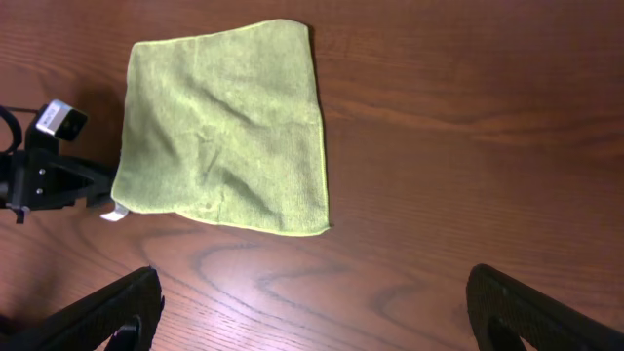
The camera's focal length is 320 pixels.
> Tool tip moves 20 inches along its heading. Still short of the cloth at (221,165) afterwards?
no
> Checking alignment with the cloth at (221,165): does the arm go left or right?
left
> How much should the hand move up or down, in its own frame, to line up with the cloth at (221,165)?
down: 3.8 inches
